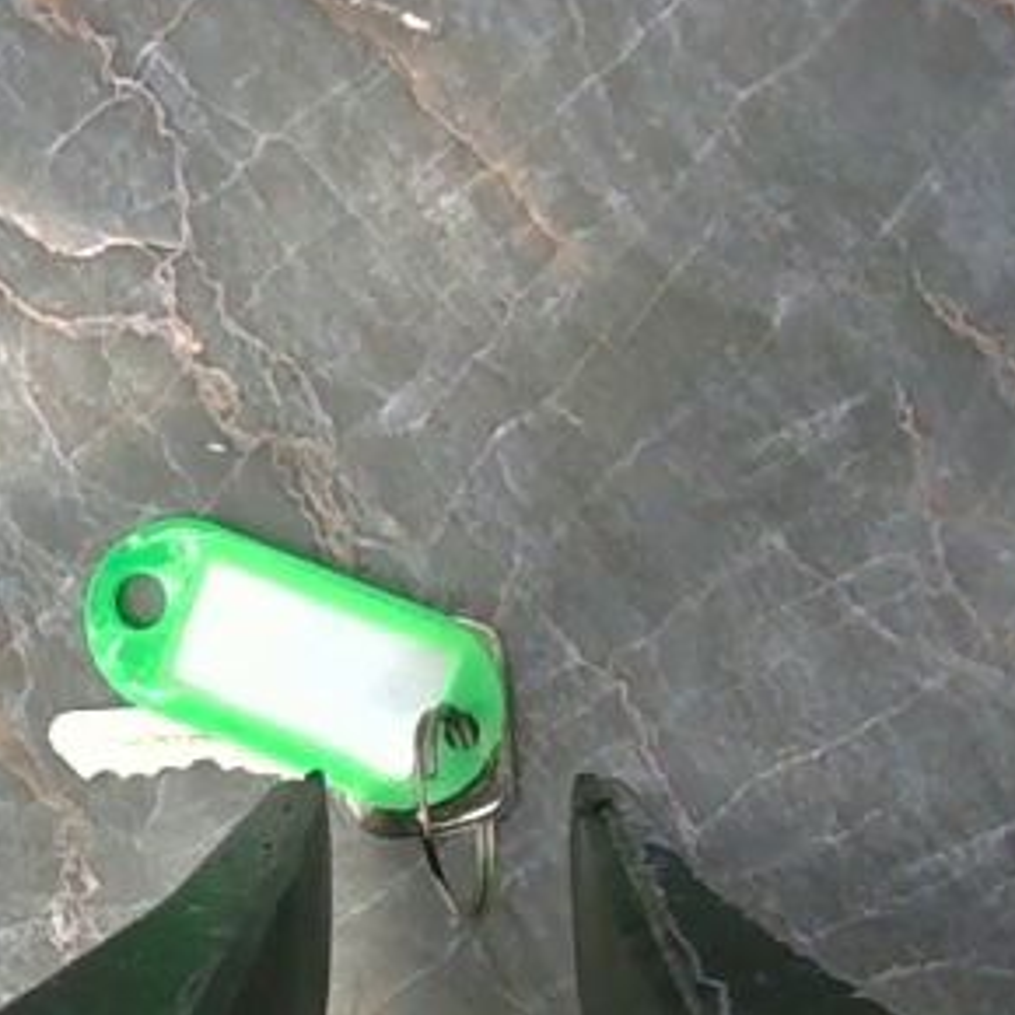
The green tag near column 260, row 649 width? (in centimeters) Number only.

2.1

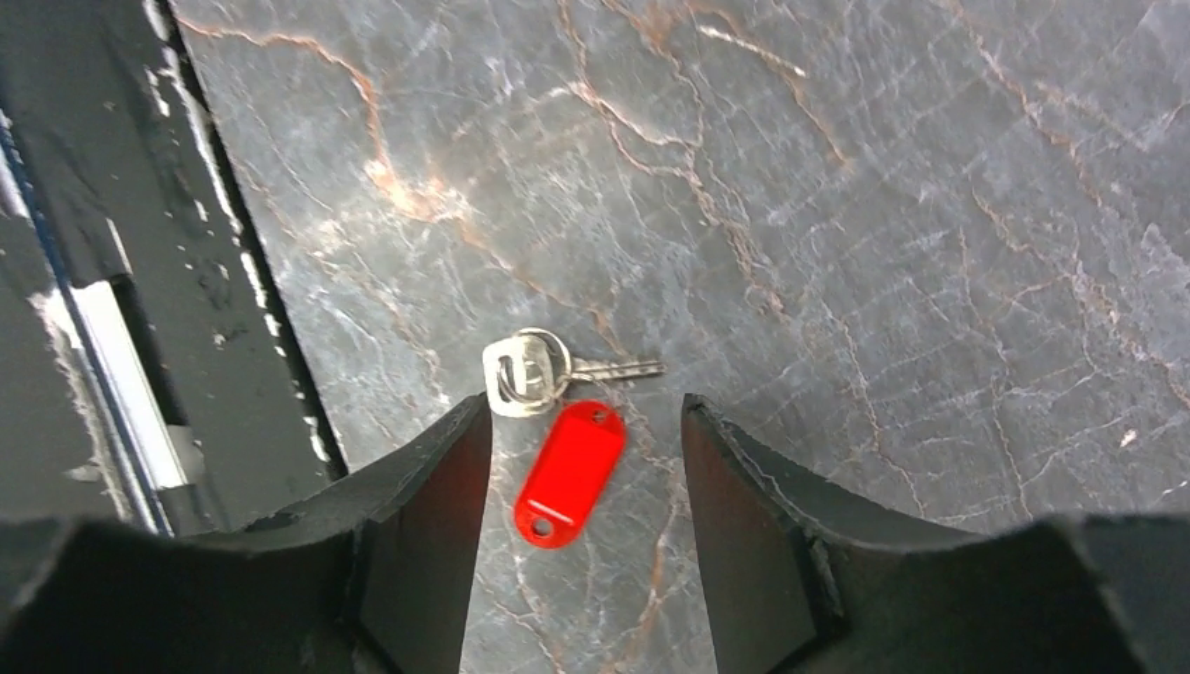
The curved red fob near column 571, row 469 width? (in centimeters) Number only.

2.1

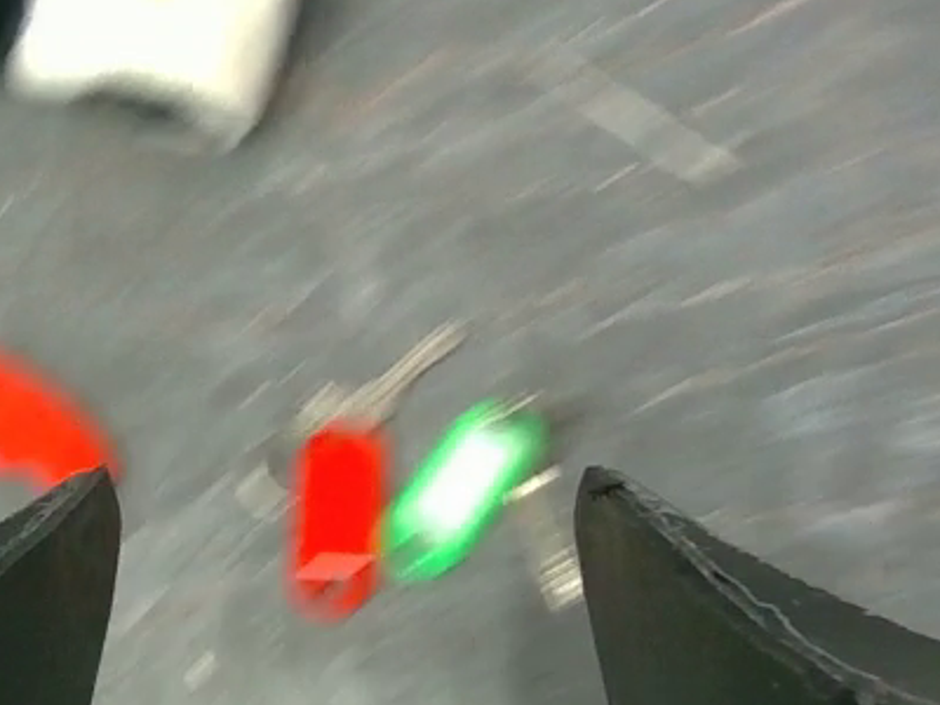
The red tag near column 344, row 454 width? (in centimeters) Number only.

2.1

